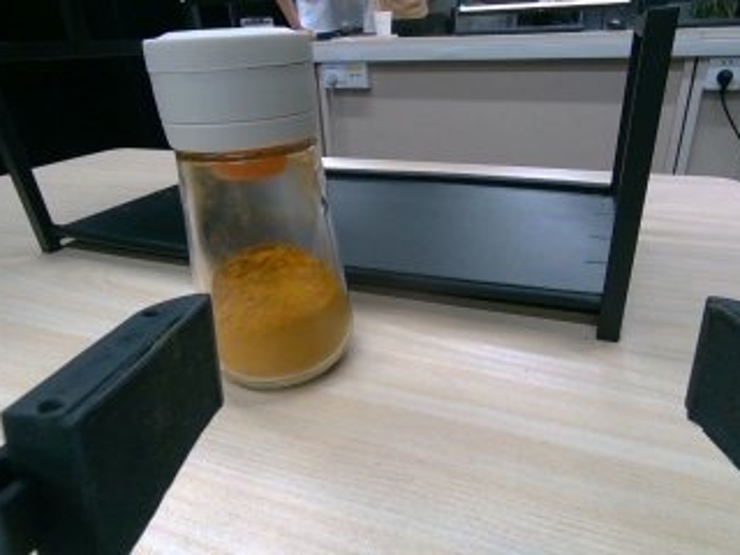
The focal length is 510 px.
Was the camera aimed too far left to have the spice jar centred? no
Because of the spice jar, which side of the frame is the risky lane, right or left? left
